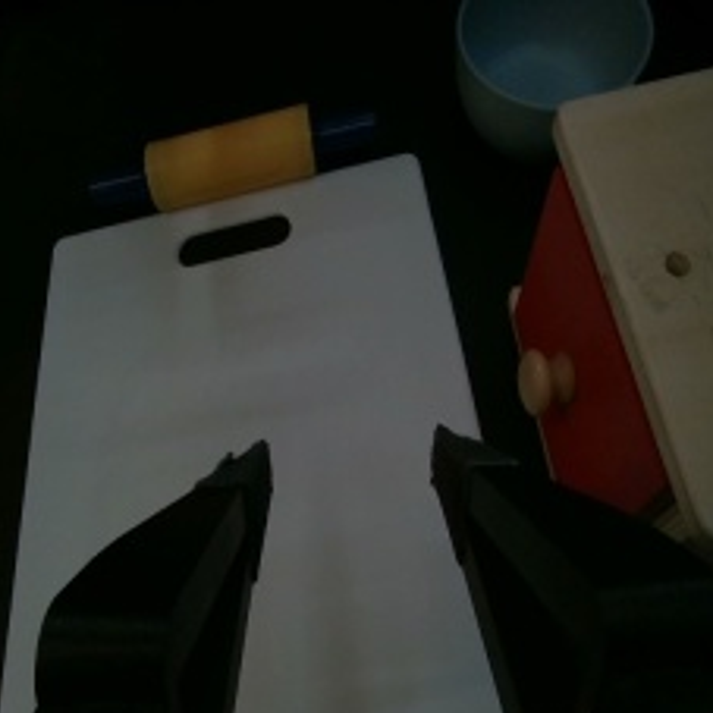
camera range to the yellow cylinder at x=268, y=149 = 32 cm
